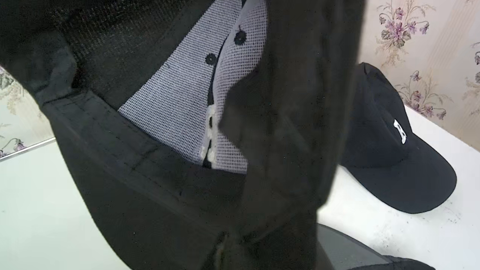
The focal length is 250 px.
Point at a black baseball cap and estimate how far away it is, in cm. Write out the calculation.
Pixel: (404, 173)
Edges: (348, 171), (410, 126)
Size in the image = √((410 − 348)² + (171 − 126)²) = 77 px
Real size ≈ 13.2 cm
Distance from the camera = focal length × real size / size in the image = 250 × 13.2 / 77 = 42.9 cm
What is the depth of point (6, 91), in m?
0.398
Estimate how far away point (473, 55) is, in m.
0.496
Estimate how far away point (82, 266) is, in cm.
30.0
